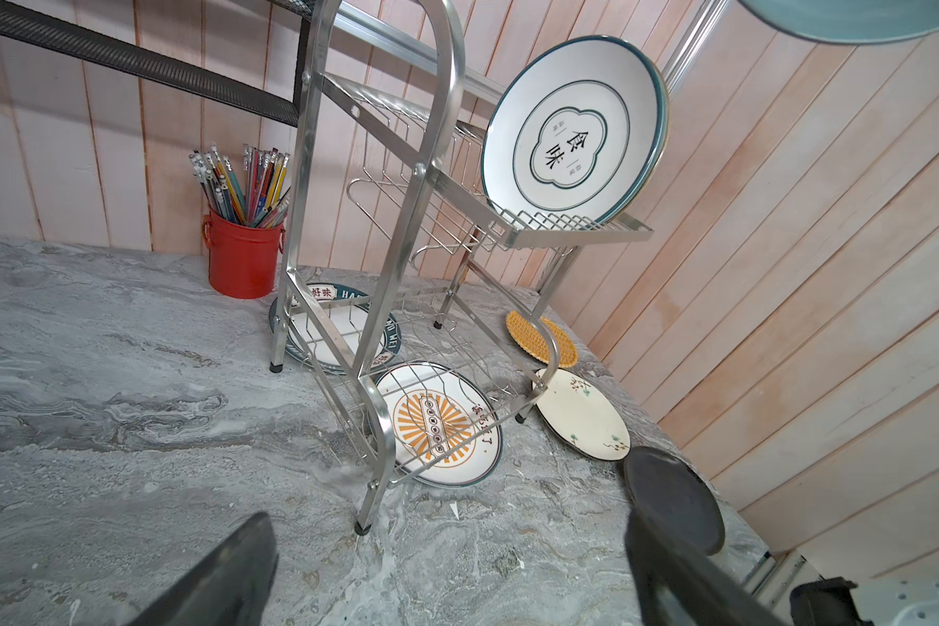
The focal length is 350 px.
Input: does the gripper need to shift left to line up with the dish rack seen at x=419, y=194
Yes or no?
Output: yes
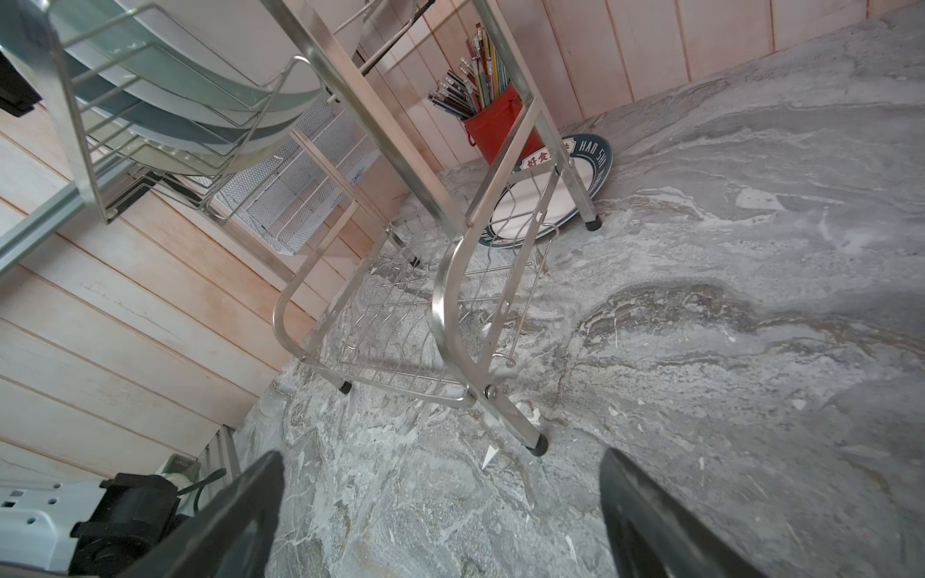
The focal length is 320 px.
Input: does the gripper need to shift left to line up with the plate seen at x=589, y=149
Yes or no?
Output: no
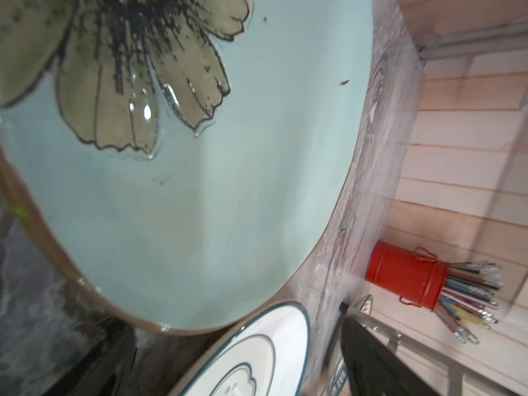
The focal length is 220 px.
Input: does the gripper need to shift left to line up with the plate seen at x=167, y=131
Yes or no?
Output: yes
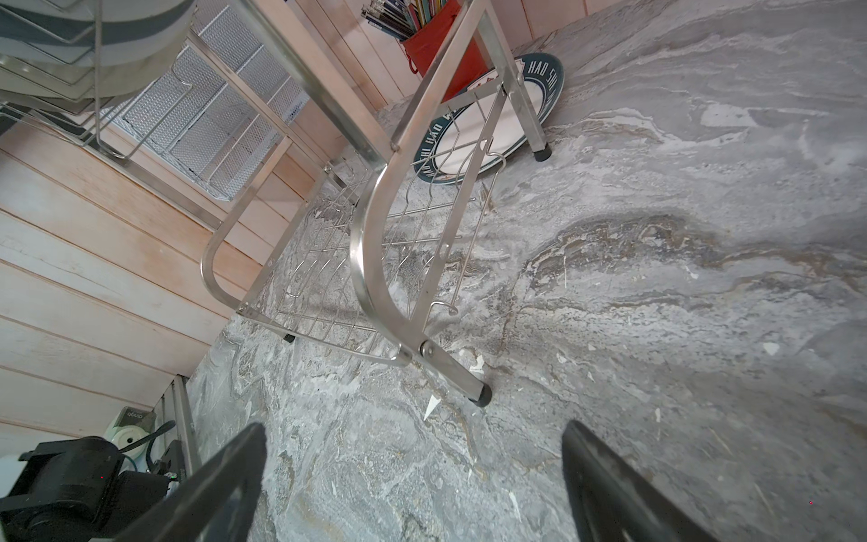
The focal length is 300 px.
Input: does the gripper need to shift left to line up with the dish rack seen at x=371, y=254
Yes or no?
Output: yes
